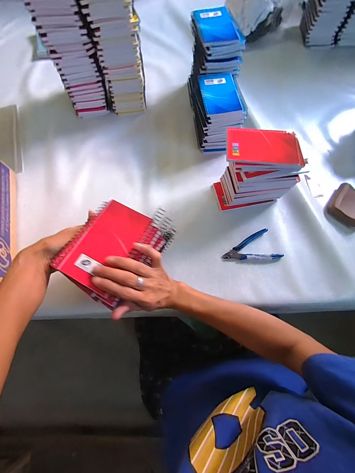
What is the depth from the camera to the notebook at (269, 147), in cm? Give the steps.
Opposite edges: (226, 146), (301, 151)
Physical span across the view ≈ 14.2 cm
Span in the image = √((301 - 226)² + (151 - 146)²) = 75 px
Focal length ≈ 200 px
Distance = focal length · physical span / span in the image = 200 · 14.2 / 75 = 37.9 cm
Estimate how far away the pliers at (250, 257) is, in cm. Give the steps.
Opposite edges: (221, 259), (268, 229)
Physical span across the view ≈ 12.0 cm
Span in the image = √((268 - 221)² + (259 - 229)²) = 56 px
Distance = focal length · physical span / span in the image = 200 · 12.0 / 56 = 42.9 cm
